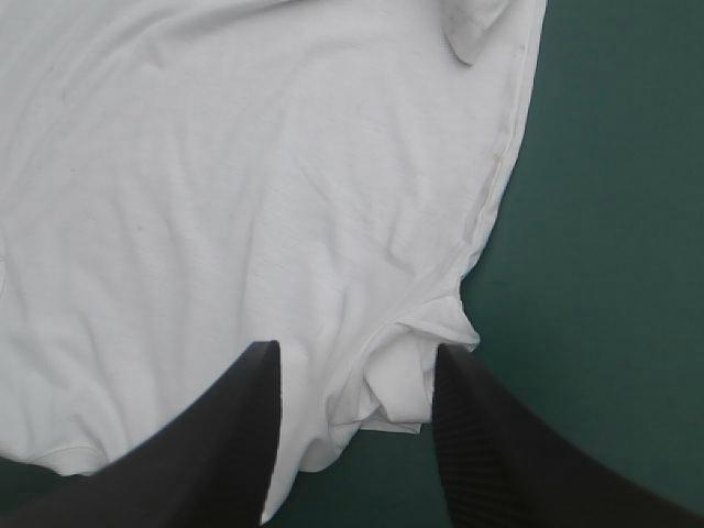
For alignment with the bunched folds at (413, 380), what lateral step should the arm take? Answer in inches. right by 1.5 inches
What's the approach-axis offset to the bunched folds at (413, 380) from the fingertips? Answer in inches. 7.3 inches
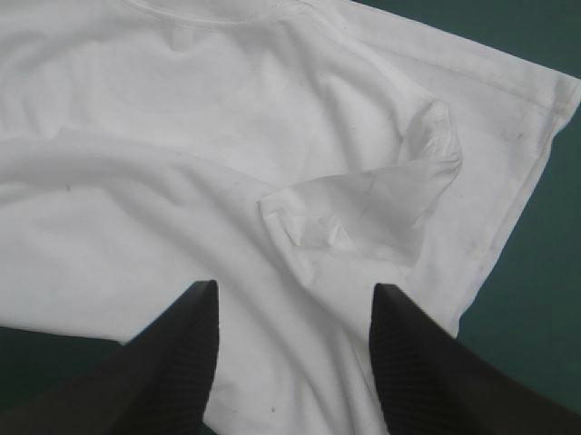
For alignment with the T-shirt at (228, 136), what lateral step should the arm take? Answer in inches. left by 1.8 inches
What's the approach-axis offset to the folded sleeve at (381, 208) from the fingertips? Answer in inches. 6.7 inches
